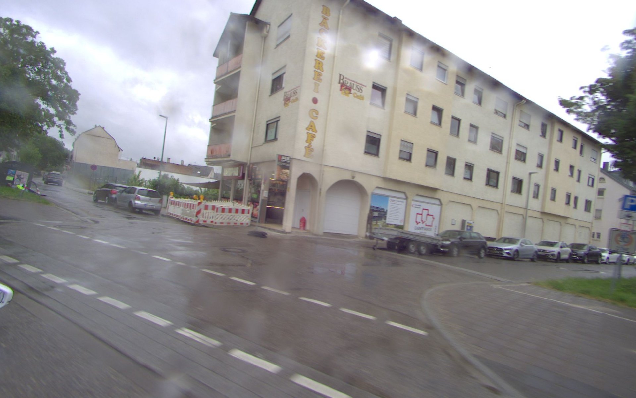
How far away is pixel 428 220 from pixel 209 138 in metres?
17.6

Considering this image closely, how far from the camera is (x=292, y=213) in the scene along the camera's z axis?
650 inches

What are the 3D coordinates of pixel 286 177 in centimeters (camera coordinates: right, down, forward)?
(-165, -145, 1636)

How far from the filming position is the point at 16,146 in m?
34.7

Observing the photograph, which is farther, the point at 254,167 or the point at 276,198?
the point at 276,198

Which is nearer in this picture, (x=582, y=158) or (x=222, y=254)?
(x=222, y=254)

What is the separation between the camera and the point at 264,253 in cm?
911

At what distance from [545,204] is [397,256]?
25.6 m

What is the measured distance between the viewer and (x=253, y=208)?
67.5ft

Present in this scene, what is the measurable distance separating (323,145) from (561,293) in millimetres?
11757

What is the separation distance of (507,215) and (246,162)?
22.3m

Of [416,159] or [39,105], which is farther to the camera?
[39,105]

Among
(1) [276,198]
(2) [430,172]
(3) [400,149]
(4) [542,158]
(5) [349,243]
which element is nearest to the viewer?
(5) [349,243]

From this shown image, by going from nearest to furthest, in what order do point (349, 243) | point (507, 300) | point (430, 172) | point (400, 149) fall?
point (507, 300) → point (349, 243) → point (400, 149) → point (430, 172)

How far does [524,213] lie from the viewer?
2951 cm

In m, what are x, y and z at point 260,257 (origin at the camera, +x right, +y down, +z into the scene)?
(-1.49, 1.20, 8.24)

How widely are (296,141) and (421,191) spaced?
980 centimetres

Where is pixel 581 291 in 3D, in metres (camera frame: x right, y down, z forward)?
(7.73, 2.36, 9.63)

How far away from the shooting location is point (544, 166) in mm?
30926

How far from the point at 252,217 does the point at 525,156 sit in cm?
2466

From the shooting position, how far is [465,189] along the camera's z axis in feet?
79.9

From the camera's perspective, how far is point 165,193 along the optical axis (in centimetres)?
2733

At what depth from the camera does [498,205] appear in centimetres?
2702
